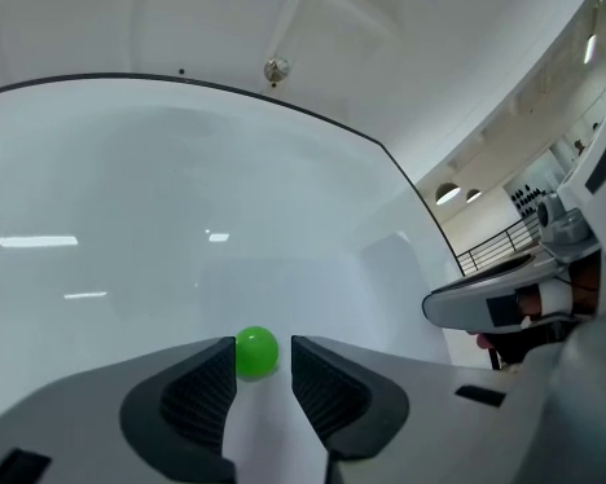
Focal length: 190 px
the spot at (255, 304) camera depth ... 5.0 in
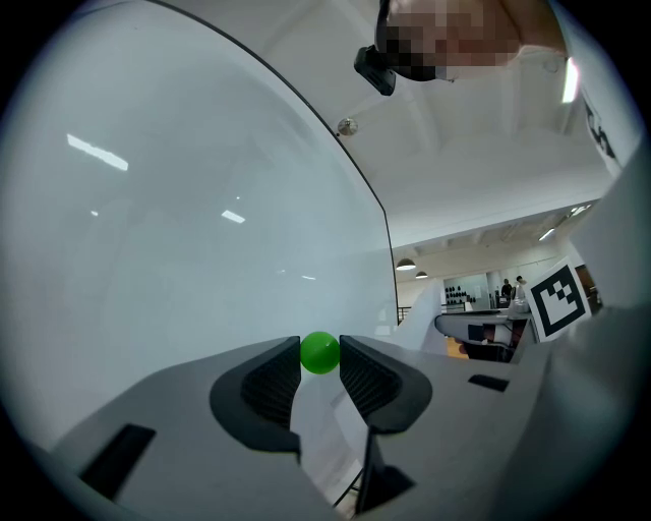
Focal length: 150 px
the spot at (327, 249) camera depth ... 8.4 in
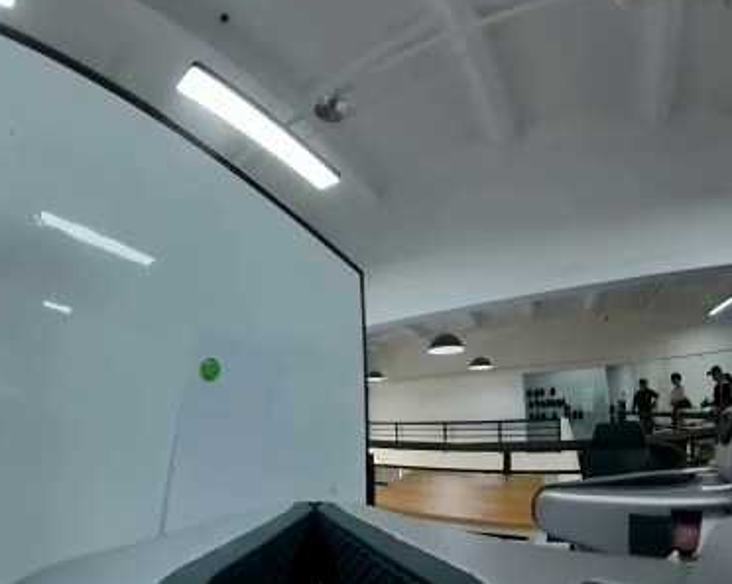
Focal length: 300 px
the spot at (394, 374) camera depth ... 185.5 in
